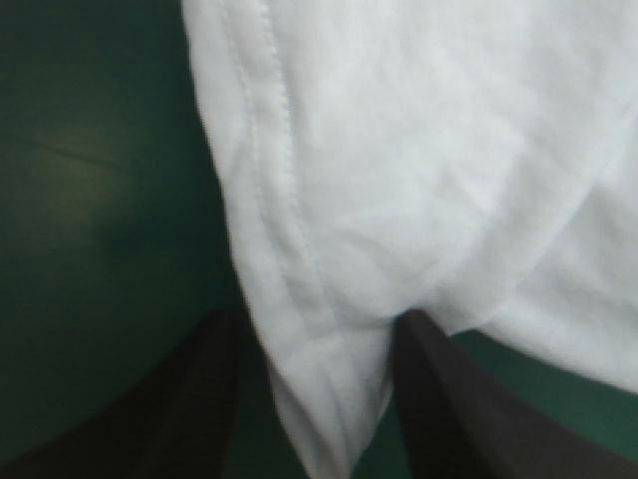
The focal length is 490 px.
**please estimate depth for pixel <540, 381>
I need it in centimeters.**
13.0 centimeters.

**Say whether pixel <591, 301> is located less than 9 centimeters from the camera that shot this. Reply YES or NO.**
NO

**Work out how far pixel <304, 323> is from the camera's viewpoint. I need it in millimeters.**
Close to 115 millimeters.

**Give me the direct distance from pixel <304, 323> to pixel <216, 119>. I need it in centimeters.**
Approximately 5.1 centimeters.

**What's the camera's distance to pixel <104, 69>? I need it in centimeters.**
9.5 centimeters, roughly.

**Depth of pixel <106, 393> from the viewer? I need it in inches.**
Its depth is about 5.0 inches.

